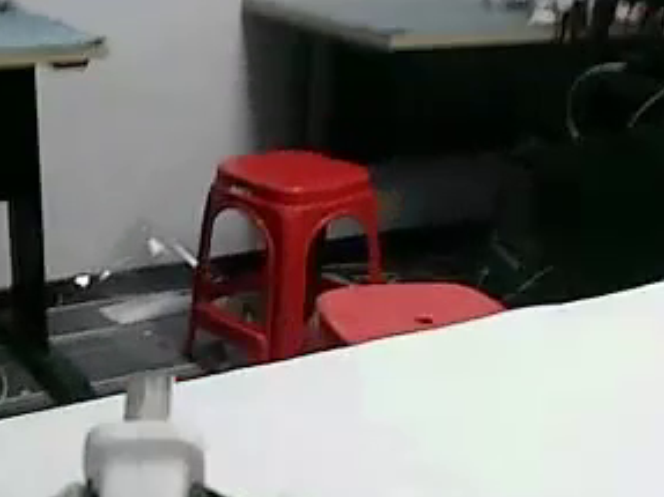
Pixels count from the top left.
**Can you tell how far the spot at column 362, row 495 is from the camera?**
Maybe 17 in.

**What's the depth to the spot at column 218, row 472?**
Depth: 17 in.

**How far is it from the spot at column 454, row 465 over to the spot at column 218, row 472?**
My estimate is 4 in.

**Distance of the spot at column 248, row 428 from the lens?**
18 in.

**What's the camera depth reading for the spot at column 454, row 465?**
18 in from the camera.

